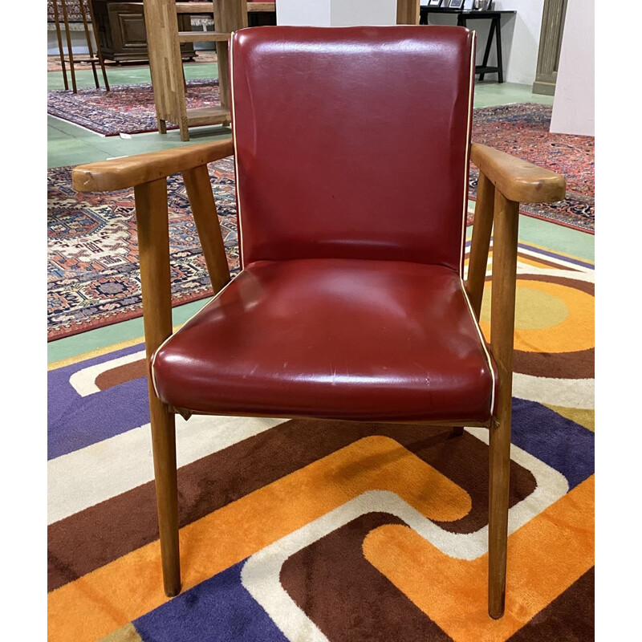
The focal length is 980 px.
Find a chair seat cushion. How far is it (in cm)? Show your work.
Position in the image: (331, 345)
Edge pixels: (153, 355), (483, 343)
Span in the image = sqrt((483 - 153)^2 + (355 - 343)^2) = 330 px
True span: about 47.0 cm
Depth = focal length * true span / span in the image = 980 * 47.0 / 330 = 139.6 cm
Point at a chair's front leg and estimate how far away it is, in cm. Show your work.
Position in the image: (504, 392)
Edge pixels: (497, 617), (504, 197)
Span in the image = sqrt((504 - 497)^2 + (617 - 197)^2) = 420 px
True span: about 60.0 cm
Depth = focal length * true span / span in the image = 980 * 60.0 / 420 = 140.0 cm
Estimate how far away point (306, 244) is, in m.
1.736
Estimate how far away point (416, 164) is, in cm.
166.8
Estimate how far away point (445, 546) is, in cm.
158.9
